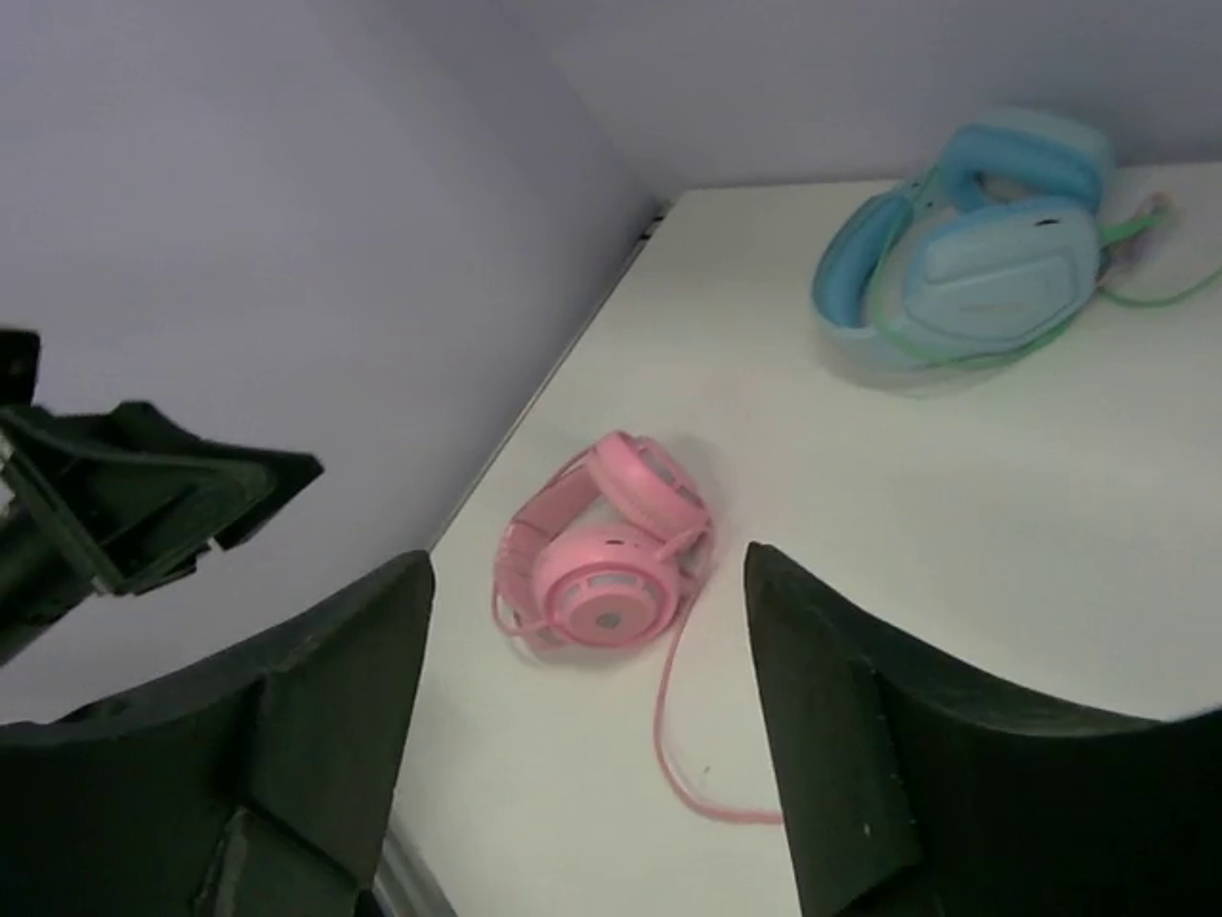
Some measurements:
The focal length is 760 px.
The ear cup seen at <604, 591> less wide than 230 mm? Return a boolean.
true

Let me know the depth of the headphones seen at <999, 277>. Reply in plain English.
Around 448 mm.

